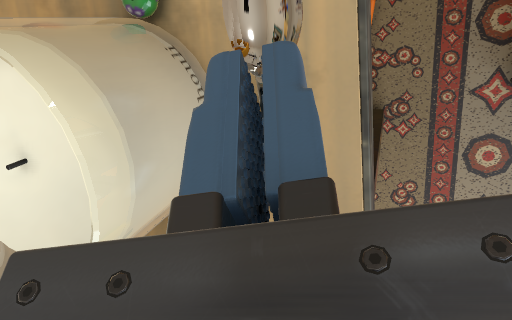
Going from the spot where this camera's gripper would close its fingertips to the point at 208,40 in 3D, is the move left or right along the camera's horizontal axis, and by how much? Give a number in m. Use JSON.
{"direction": "left", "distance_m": 0.026}

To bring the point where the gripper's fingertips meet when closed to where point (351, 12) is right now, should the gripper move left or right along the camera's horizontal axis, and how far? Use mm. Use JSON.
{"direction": "right", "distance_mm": 39}

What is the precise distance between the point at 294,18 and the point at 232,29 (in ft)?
0.073

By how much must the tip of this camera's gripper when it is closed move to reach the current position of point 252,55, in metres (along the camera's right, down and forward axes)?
(-0.004, -0.014, 0.006)

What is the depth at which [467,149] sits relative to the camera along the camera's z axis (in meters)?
0.948

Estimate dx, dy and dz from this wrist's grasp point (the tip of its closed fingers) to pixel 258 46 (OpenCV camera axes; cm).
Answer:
(-0.2, -1.7, 0.6)

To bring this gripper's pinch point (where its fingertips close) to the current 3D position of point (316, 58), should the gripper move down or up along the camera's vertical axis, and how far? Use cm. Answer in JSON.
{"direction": "up", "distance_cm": 2.5}

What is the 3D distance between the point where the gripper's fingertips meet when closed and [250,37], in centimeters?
2.2

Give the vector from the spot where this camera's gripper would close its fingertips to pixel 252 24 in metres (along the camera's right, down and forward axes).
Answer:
(-0.004, -0.025, 0.006)

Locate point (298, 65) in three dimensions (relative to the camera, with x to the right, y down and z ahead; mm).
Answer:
(11, -25, 106)

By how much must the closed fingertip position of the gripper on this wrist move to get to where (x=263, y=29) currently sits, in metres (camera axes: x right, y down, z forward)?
(0.000, -0.023, 0.005)

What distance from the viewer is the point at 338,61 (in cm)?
18.1

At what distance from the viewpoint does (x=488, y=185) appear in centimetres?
95.9

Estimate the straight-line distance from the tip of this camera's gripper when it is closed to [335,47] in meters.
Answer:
0.067

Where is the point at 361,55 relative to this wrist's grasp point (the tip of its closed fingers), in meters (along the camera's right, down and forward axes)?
(0.044, -0.025, 0.048)

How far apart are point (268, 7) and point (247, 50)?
0.016 meters

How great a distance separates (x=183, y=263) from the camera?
0.068 m

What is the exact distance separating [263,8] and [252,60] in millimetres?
17

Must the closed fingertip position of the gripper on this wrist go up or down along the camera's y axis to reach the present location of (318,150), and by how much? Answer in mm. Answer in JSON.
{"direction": "down", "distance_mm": 20}

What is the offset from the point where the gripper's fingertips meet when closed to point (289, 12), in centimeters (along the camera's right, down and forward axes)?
(0.8, -2.6, -0.2)
